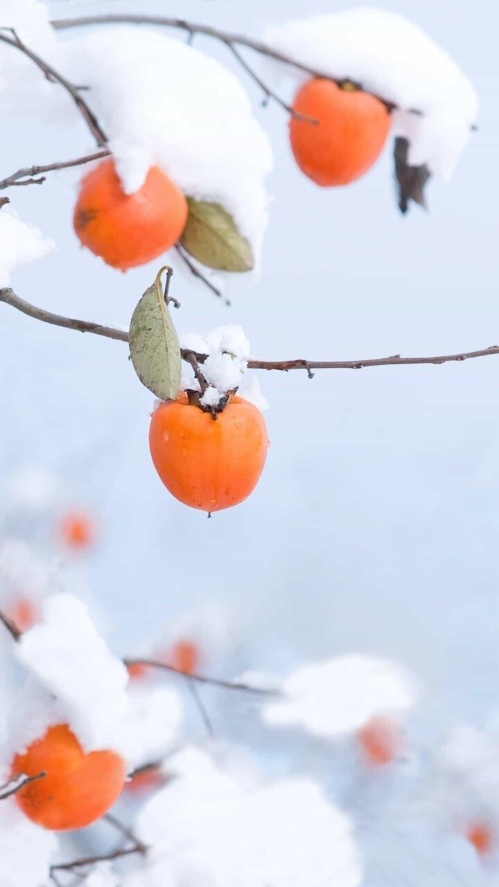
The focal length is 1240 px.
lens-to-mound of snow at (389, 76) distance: 68 cm.
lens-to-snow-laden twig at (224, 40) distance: 64 cm.
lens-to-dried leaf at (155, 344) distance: 62 cm.
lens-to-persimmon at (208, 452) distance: 66 cm.
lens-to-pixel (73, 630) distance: 79 cm.
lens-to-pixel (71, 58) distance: 67 cm.
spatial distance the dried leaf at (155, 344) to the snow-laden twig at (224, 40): 16 cm.
